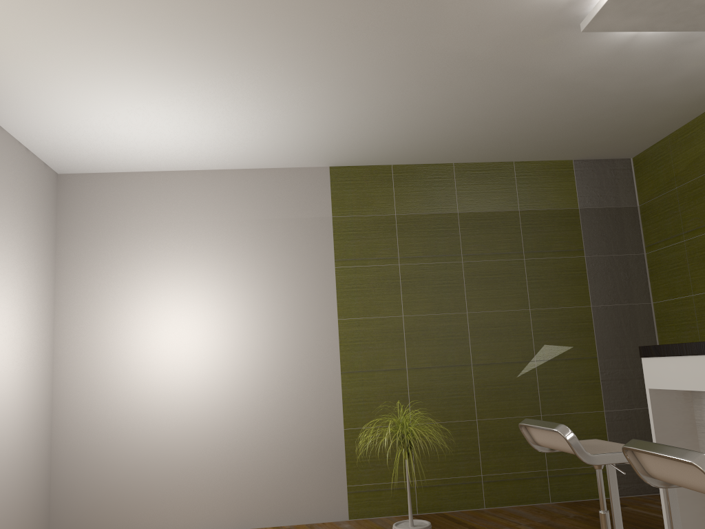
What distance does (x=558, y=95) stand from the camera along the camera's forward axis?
391cm

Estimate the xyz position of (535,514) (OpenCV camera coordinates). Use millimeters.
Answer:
(1313, 1798, 4385)

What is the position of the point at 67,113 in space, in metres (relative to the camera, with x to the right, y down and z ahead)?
(-1.75, -0.93, 3.74)

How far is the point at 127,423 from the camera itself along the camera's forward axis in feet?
14.8

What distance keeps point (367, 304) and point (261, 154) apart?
1427 millimetres

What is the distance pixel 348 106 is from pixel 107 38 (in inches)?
58.8

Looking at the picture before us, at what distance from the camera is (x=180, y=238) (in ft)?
15.7

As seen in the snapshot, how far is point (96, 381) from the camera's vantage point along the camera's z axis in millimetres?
4554

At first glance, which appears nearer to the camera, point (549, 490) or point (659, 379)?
point (659, 379)

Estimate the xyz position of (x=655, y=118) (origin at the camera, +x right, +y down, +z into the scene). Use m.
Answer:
(2.18, -1.05, 4.40)

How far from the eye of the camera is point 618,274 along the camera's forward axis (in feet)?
16.6

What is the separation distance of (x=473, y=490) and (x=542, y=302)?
5.20 ft

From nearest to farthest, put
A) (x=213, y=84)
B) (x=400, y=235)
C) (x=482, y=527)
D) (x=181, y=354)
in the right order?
1. (x=213, y=84)
2. (x=482, y=527)
3. (x=181, y=354)
4. (x=400, y=235)

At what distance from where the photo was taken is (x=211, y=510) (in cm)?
447

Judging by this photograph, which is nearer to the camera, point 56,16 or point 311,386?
point 56,16

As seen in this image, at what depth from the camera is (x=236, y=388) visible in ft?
15.2

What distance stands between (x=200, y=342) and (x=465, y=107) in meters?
2.59

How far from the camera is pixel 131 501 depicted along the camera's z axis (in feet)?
14.5

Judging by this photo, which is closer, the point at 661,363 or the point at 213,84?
the point at 661,363

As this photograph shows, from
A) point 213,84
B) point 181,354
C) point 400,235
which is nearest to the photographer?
point 213,84

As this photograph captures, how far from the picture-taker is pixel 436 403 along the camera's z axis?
4.75m

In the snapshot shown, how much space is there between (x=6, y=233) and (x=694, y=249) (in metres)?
4.76

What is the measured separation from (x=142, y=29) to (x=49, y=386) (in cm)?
282
